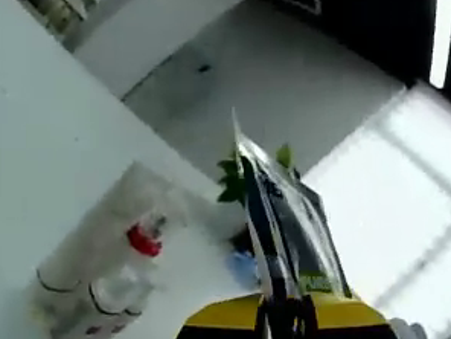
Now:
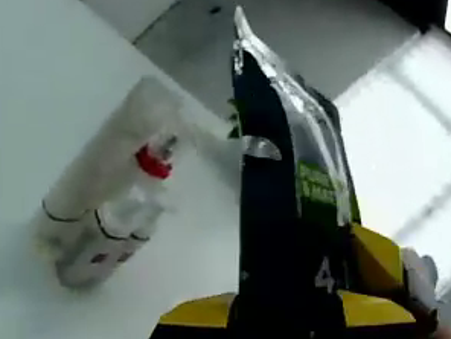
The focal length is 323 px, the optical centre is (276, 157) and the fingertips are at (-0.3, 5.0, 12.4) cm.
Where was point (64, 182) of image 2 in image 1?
[58, 256]
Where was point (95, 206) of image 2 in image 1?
[89, 281]
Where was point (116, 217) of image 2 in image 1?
[109, 293]
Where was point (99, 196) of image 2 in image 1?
[93, 272]
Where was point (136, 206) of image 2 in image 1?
[128, 285]
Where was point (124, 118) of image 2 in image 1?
[116, 198]
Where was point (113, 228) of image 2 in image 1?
[106, 303]
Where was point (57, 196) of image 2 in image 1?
[51, 267]
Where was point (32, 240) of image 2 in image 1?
[27, 306]
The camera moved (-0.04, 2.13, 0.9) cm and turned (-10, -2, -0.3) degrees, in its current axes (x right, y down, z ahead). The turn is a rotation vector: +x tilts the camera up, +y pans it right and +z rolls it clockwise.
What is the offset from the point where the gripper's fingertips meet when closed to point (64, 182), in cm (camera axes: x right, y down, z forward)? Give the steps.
Same point in image 1: (58, 256)
Lens distortion: too large to triangulate
Estimated depth ≈ 22.6 cm
Right of the camera ≈ -17.6 cm
Down from the camera ≈ 2.1 cm
Offset = (right, down, depth) − fingertips = (-17.6, 2.1, 22.6) − (-0.3, 5.0, 12.4) = (-17.3, -2.9, 10.2) cm
Between the fingers? no
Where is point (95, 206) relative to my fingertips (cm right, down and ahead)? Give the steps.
Same point in image 1: (89, 281)
Lens distortion: too large to triangulate
Estimated depth ≈ 25.3 cm
Right of the camera ≈ -16.2 cm
Down from the camera ≈ 4.4 cm
Offset = (right, down, depth) − fingertips = (-16.2, 4.4, 25.3) − (-0.3, 5.0, 12.4) = (-15.9, -0.6, 12.9) cm
Between the fingers? no
